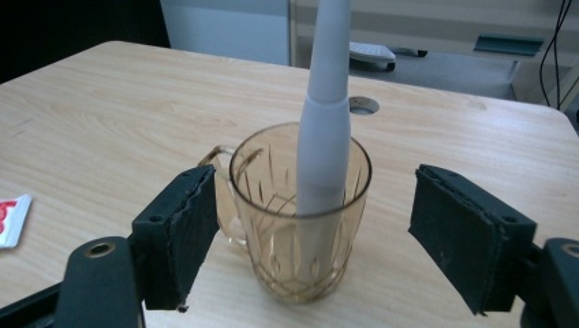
The surface at (398, 278) from the surface at (101, 131), distance? Tell me briefly. -> That's roughly 367 mm.
How far would I have to move to get from the surface at (236, 56) to the surface at (64, 252) in a straight line? Tell me briefly. -> Roughly 1453 mm.
Would the surface at (391, 175) be more than 200 mm from the camera in this shot? -> Yes
